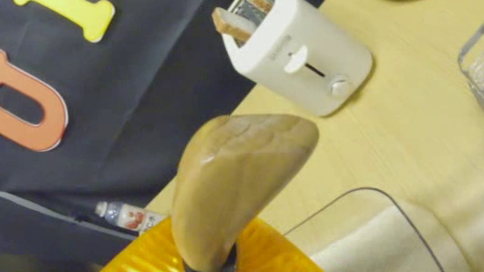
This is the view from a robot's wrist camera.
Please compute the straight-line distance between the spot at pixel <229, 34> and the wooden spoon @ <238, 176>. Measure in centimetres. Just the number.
33.8

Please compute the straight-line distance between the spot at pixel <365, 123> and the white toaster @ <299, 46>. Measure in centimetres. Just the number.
14.2

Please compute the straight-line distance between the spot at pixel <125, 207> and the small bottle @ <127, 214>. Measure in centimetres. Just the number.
1.8

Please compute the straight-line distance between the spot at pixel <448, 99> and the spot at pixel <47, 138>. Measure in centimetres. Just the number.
90.0

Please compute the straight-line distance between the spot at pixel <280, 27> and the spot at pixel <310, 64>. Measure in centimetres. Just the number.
6.0

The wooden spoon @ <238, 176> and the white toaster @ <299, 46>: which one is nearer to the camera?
wooden spoon

